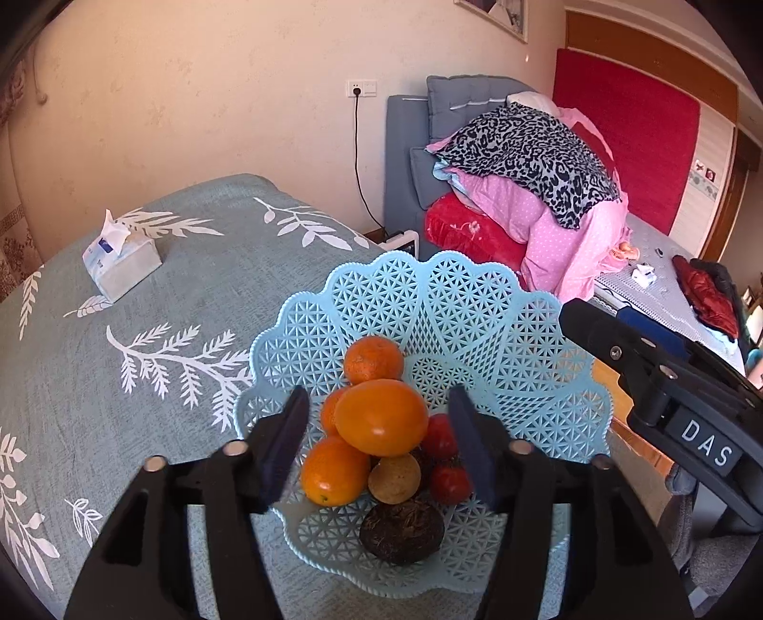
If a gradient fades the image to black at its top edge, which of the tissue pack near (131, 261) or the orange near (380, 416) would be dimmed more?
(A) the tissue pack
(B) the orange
A
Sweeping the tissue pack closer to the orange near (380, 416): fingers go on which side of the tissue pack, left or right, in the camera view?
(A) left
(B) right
A
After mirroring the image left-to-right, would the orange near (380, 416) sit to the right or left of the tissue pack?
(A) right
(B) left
B
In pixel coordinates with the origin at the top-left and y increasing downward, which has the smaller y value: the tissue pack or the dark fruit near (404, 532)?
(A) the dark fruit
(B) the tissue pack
B
